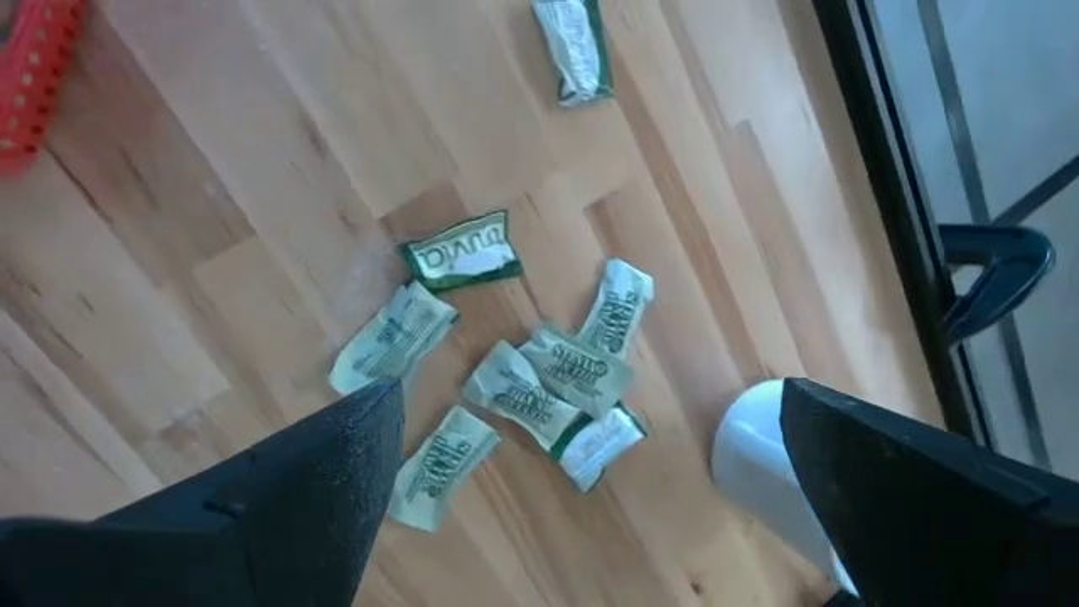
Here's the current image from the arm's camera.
**how wide the pale green sachet seen at <462, 440> is? No need to be exact.**
approximately 0.03 metres

**Compute the depth of the pale green sachet seen at <462, 440> in camera coordinates. No need to be exact.**
approximately 0.27 metres

**From end to end, how long is the pale green sachet seen at <462, 440>? No need to be exact.**
approximately 0.06 metres

